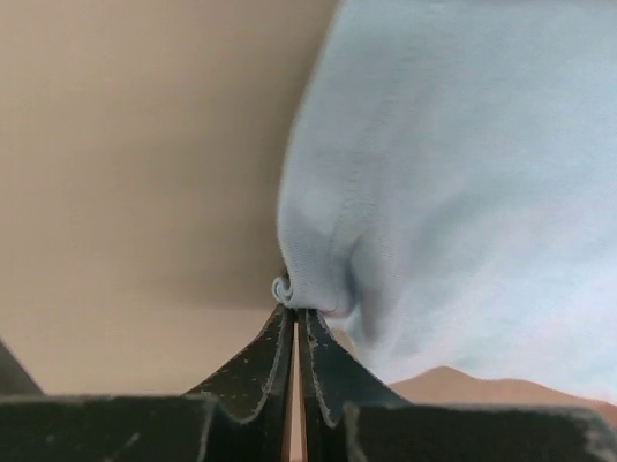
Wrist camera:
Along the camera's viewing axis, the spot at pixel <290, 77> is 10 centimetres out.
The estimated depth of the spot at pixel <405, 288> from the camera is 15 centimetres.
The spot at pixel <68, 169> is at a depth of 11 centimetres.
